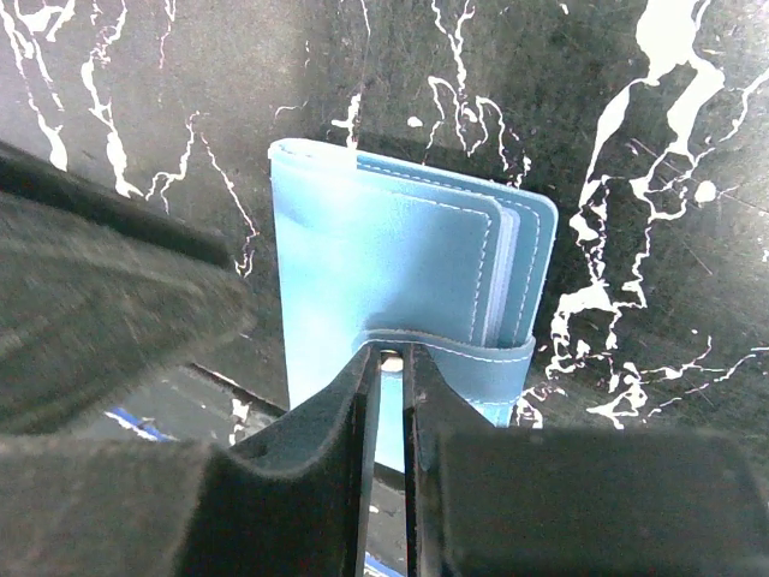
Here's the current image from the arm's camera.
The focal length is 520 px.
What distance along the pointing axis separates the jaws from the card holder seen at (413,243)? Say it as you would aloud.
fifteen millimetres

